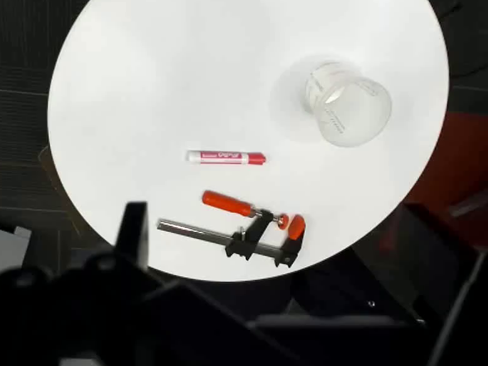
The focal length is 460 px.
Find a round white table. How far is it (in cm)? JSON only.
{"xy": [168, 54], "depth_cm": 62.4}
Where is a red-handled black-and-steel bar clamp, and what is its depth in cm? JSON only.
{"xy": [243, 245], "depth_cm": 79.2}
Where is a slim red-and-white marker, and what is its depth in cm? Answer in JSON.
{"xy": [225, 158], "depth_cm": 71.5}
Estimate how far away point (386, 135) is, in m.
0.717
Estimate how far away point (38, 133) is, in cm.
140.5
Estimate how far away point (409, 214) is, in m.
0.148
